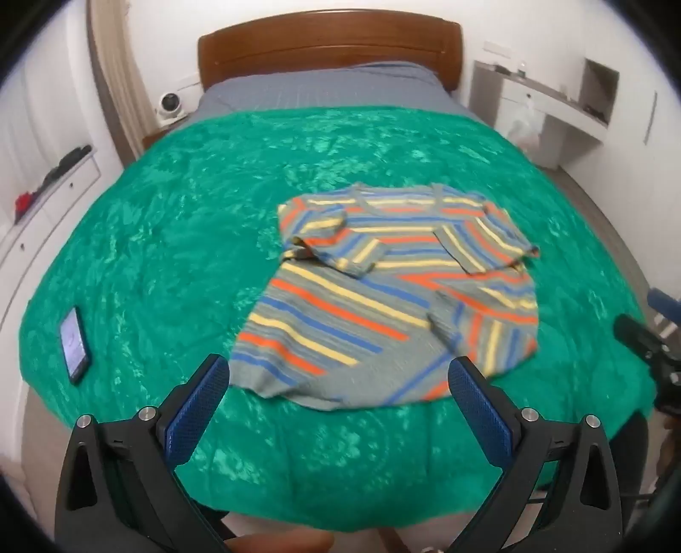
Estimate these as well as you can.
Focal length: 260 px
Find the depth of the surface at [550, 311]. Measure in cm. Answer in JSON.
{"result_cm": 26.1}
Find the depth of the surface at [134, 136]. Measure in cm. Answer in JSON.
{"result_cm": 141.5}
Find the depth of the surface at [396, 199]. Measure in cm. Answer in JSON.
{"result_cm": 44.9}
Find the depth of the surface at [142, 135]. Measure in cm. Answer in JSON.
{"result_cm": 148.2}
